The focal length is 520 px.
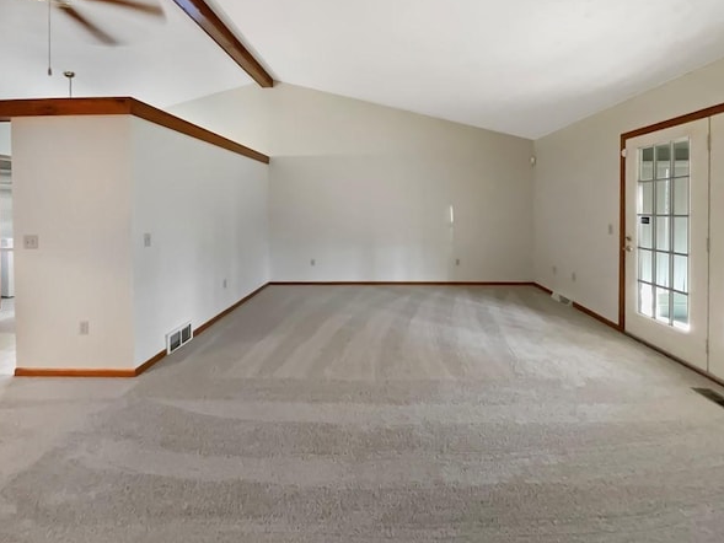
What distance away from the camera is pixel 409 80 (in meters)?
6.61

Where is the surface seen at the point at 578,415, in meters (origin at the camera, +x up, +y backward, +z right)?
(-0.88, -3.12, 1.32)

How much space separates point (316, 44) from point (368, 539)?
5.62 metres

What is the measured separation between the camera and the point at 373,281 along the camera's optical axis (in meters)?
8.94

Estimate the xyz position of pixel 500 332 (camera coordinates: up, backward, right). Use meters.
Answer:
(-0.63, -5.32, 1.44)

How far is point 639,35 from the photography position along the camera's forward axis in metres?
3.58

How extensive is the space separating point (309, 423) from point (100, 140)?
2623mm

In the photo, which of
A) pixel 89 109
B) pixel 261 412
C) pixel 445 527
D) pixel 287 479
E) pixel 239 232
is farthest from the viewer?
pixel 239 232

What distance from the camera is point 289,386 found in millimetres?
3748

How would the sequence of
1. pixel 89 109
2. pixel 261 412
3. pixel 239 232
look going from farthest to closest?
pixel 239 232
pixel 89 109
pixel 261 412

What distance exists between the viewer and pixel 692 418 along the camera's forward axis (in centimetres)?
305

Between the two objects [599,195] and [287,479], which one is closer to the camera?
[287,479]

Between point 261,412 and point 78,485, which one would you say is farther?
point 261,412

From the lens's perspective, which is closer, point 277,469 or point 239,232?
point 277,469

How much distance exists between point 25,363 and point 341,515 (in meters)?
3.19

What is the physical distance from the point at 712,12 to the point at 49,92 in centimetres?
733

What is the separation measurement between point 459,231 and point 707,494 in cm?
677

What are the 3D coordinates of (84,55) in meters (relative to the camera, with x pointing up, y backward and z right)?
(2.44, -5.94, -3.14)

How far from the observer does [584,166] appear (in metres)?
6.19

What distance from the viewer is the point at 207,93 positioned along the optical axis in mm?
8710

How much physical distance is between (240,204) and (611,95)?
15.3 feet

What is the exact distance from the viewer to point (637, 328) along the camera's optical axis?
4838 millimetres

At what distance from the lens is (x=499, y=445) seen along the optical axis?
2.75 metres
